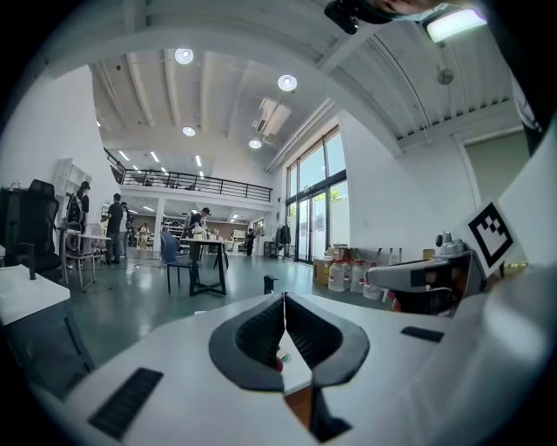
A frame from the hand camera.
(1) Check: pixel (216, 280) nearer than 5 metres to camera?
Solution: Yes
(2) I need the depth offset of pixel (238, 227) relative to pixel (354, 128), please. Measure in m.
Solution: About 4.46 metres further away.
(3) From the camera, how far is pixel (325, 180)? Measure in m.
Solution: I'd say 3.80 metres.
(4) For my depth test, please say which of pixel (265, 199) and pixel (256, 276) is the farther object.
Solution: That would be pixel (265, 199).
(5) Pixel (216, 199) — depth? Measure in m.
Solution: 5.56 metres from the camera.
